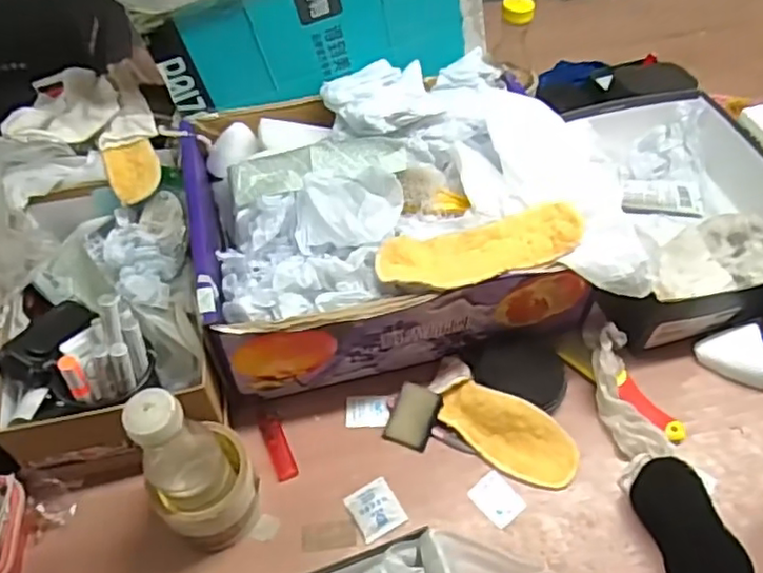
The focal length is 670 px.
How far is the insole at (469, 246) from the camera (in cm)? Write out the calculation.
Edge pixels: (375, 273), (583, 225)
Real span ≈ 20.4 cm
Span in pixels = √((583 − 375)² + (273 − 225)²) = 213 px
Depth = focal length × real span / span in pixels = 670 × 20.4 / 213 = 64.2 cm
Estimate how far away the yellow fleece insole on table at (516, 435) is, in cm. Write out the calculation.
Edge pixels: (445, 391), (575, 477)
Real span ≈ 15.6 cm
Span in pixels = √((575 − 445)² + (477 − 391)²) = 156 px
Depth = focal length × real span / span in pixels = 670 × 15.6 / 156 = 67.0 cm
